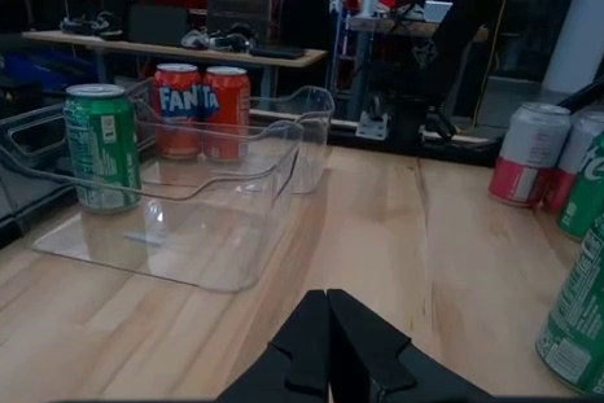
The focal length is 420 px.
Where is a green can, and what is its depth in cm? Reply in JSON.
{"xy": [100, 121], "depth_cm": 39.7}
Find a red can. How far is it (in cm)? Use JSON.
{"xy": [178, 82], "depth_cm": 56.1}
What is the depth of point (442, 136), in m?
0.732
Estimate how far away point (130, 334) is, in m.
0.301
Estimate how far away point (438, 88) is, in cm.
64.1
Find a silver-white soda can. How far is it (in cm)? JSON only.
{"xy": [541, 121], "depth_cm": 49.8}
